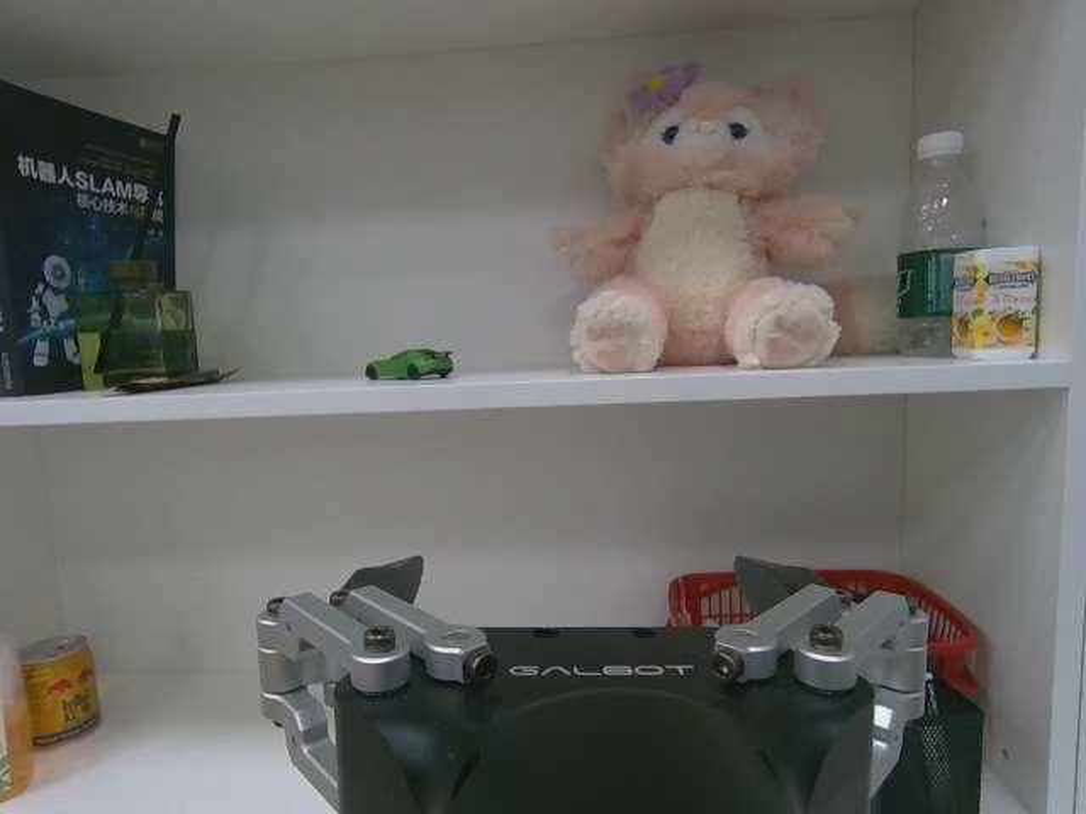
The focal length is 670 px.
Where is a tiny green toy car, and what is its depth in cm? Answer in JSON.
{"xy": [419, 363], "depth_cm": 53.3}
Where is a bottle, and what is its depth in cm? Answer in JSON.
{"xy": [944, 207], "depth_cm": 52.9}
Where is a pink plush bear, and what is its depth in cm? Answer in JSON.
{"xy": [703, 160], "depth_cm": 55.5}
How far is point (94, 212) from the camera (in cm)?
61.9
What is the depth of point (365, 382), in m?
0.535
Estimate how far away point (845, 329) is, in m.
0.614
